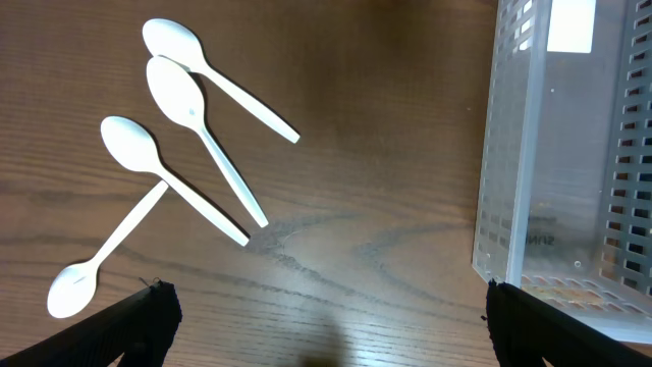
<question>Which direction, left or right, in the camera's frame, would you tell someone to slide the gripper so it sits level with the white handle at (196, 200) side to side?</question>
<answer>left</answer>
<question>If someone wants to set a spoon beside the white handle on the same side as the gripper, which side, left or right, in the camera's view should they use?</question>
<answer>right</answer>
